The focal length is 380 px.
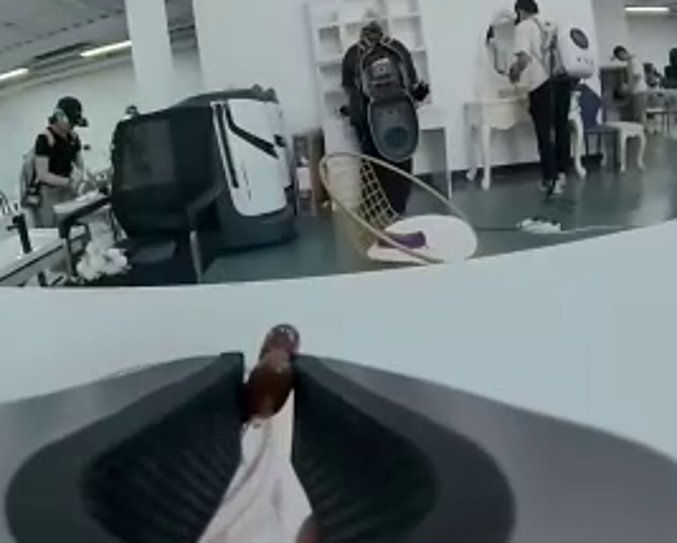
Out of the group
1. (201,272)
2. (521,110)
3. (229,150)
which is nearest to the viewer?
(201,272)

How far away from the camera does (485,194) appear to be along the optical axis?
3.44 meters

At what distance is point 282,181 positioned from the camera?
271.7 centimetres

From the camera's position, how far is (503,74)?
3441 mm

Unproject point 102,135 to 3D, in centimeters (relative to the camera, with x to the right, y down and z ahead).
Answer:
(-399.7, -216.1, 540.7)

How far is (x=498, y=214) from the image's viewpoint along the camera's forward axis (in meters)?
2.97

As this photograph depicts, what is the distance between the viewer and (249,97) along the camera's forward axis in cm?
232.4

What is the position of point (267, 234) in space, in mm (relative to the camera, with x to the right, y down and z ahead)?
(-494, -249, 2664)

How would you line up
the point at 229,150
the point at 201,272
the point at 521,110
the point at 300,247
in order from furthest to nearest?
the point at 521,110
the point at 300,247
the point at 229,150
the point at 201,272

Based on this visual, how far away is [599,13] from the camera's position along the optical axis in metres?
5.08

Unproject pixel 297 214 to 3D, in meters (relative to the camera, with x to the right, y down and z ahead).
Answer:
(-0.357, -0.503, 3.405)

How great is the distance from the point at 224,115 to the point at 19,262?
148.2cm

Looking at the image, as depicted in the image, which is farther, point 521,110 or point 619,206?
point 521,110

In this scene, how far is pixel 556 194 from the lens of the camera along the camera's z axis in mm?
3246

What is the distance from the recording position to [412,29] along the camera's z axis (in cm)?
314.3

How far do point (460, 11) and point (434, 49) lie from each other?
1.595 ft

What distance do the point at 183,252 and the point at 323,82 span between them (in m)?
2.57

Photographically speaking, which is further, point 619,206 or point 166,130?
point 619,206

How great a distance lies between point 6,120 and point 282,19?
6.05 metres

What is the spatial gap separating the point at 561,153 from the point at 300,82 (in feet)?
8.44

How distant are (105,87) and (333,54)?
173.99 inches

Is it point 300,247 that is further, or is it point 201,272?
point 300,247

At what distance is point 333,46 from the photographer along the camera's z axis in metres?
3.14
